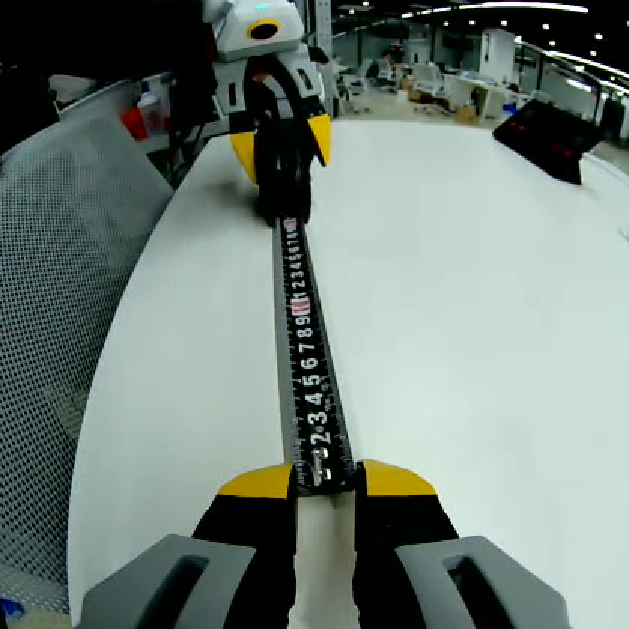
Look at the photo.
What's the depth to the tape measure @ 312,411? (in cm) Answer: About 14.1cm
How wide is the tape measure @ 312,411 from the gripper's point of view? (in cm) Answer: About 2.7cm
